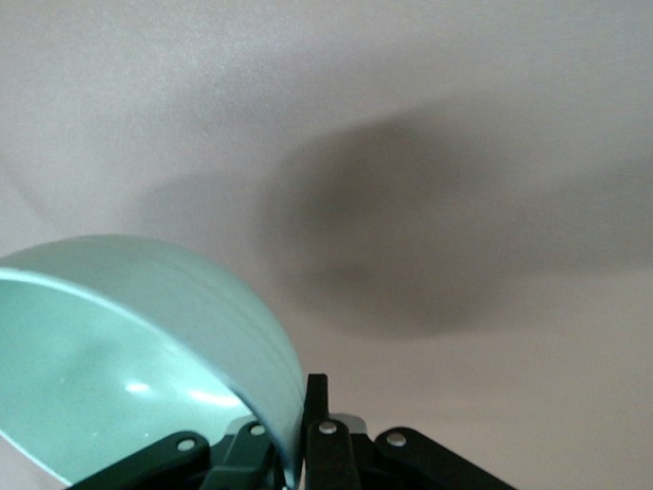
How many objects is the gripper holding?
The gripper is holding one object.

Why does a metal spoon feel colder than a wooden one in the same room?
Metal conducts heat away from your hand faster than wood does.

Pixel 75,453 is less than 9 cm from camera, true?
no

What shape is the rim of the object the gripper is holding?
Round

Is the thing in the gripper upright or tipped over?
Tipped on its side

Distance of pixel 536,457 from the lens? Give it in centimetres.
28.2

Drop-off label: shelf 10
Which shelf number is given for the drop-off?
Shelf 10

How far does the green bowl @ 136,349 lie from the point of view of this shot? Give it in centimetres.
18.4

